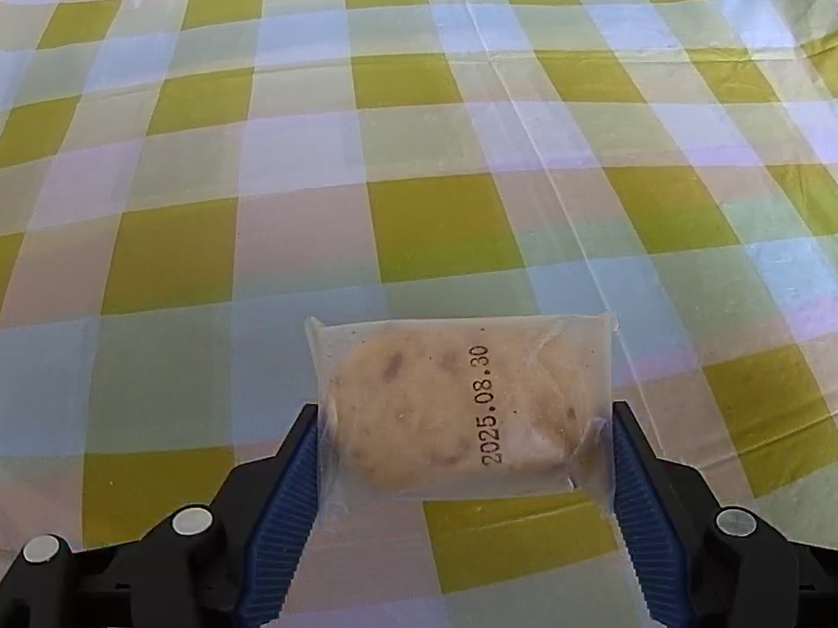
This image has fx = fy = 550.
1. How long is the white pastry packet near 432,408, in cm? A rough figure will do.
6 centimeters
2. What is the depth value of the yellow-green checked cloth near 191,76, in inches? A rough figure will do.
11 inches
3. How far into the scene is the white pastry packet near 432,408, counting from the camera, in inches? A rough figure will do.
4 inches
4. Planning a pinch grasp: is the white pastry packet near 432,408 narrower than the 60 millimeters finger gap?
yes
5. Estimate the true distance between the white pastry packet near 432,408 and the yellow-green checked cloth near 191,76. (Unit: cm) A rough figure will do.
27 centimeters
